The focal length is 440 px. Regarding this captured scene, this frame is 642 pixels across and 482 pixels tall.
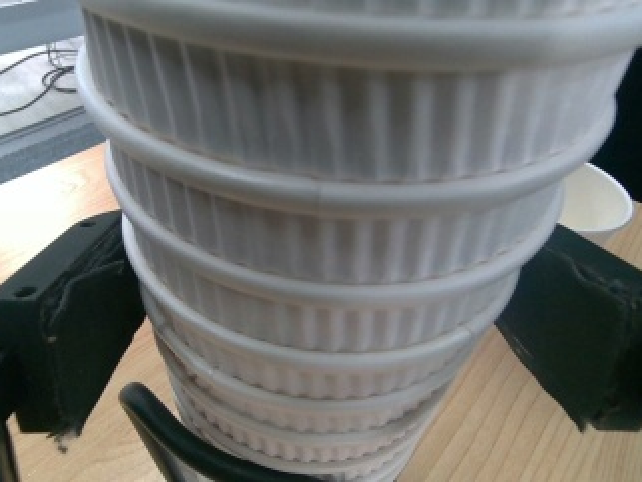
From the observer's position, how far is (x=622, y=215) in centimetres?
24.3

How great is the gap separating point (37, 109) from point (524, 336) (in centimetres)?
202.4

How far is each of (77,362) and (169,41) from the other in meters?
0.06

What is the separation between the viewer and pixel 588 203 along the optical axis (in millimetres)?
268

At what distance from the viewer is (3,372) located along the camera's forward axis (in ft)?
0.20

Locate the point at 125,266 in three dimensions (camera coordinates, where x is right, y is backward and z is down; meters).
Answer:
(-0.038, -0.080, 0.005)

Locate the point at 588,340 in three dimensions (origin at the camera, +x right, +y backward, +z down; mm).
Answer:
(43, -74, 16)

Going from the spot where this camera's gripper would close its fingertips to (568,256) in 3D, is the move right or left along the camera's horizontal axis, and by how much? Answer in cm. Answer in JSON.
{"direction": "right", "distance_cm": 4.1}

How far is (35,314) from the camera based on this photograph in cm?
6.2

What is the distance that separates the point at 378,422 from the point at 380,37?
60mm

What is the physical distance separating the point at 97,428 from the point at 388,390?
212 mm

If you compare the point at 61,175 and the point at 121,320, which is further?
the point at 61,175

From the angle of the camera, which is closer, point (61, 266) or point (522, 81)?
point (522, 81)

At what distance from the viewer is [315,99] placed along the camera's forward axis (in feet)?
0.12

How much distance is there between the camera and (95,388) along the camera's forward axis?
0.247ft

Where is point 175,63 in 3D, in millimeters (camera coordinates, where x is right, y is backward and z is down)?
(-13, -37, -16)

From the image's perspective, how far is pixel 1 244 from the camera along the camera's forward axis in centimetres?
30.0

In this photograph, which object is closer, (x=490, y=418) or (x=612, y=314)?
(x=612, y=314)

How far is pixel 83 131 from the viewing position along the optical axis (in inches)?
61.76

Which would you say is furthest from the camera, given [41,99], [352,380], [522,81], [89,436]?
[41,99]

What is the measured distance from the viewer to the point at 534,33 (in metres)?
0.04

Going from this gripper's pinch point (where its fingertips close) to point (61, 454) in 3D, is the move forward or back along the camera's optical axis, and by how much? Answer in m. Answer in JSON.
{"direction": "forward", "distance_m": 0.093}

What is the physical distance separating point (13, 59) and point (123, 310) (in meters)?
2.43

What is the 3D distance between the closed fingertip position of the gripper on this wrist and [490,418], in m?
0.19

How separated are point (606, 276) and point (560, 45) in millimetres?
51

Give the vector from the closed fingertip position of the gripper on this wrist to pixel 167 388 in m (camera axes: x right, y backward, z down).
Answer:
(-0.087, -0.124, 0.076)

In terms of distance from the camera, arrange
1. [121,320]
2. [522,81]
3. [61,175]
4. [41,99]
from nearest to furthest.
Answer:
[522,81] < [121,320] < [61,175] < [41,99]
